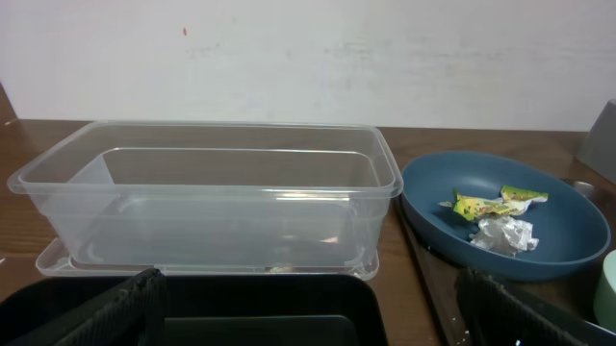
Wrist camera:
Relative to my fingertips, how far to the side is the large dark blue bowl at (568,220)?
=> Around 0.284 m right.
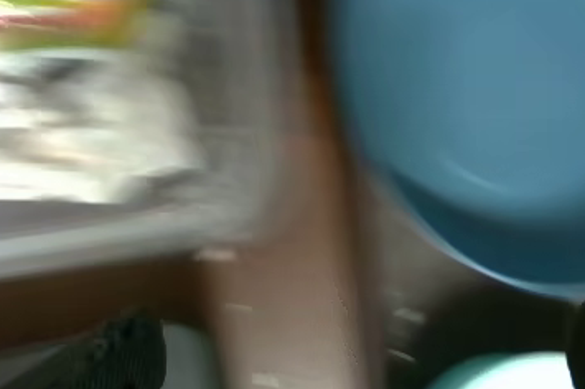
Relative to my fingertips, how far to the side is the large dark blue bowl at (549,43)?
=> Around 0.098 m right.
